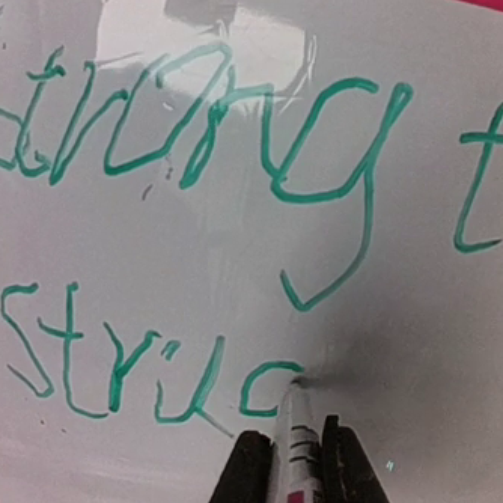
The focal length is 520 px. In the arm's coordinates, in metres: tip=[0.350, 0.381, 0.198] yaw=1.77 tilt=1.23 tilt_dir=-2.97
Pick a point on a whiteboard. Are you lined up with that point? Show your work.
Whiteboard: at (241, 163)
Going straight down, the gripper lands at: (305, 450)
Error right in the picture ≈ -0.016 m
Error up in the picture ≈ 0.062 m
Picture right, in the arm's axes = (cos(yaw), sin(yaw)) = (cos(1.77), sin(1.77)) = (-0.198, 0.980)
Picture up, in the arm's axes = (-sin(yaw), cos(yaw)) = (-0.980, -0.198)
Move = error right × picture right + error up × picture up = -0.016 × (-0.198, 0.980) + 0.062 × (-0.980, -0.198) = (-0.058, -0.028) m
Goal = tip + move = (0.350, 0.381) + (-0.058, -0.028) = (0.292, 0.353) m
Length of the move = √((-0.058)² + (-0.028)²) = 0.064 m
Lined up (within 0.02 m)? 0.064 ≥ 0.02, so no
